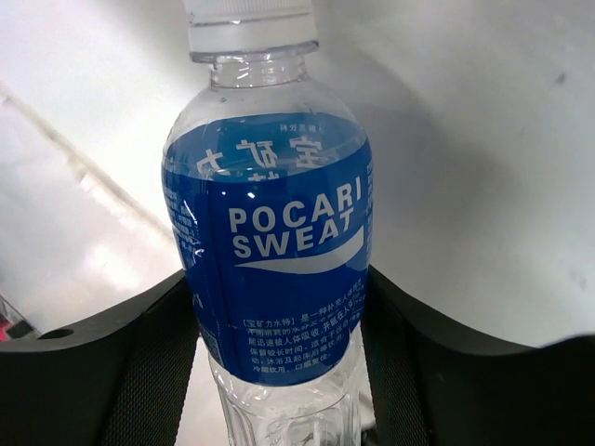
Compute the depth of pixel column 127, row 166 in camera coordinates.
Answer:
9.5 inches
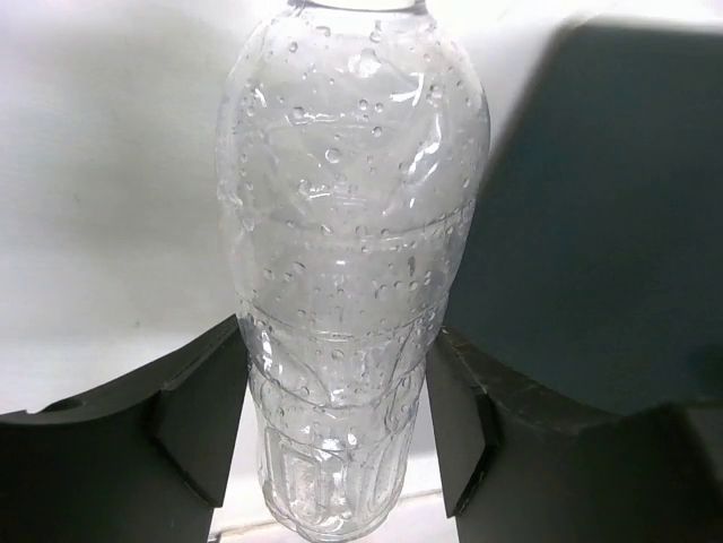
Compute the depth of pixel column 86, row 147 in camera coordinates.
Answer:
7.1 inches
